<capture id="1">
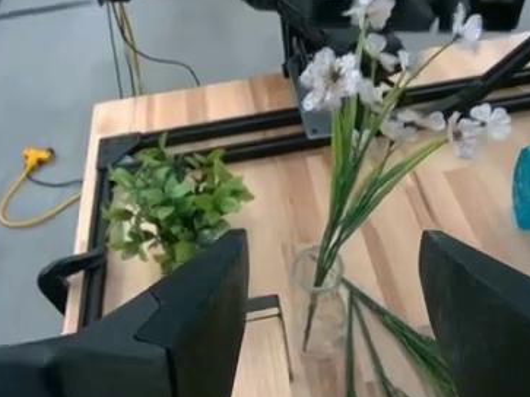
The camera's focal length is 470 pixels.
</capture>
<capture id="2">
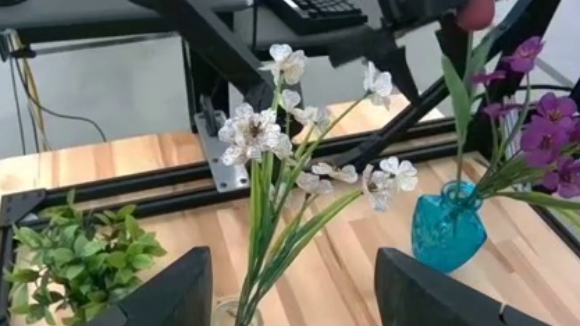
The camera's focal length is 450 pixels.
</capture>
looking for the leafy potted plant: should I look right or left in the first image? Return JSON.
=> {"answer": "left"}
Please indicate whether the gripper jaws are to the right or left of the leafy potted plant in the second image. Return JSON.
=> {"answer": "right"}
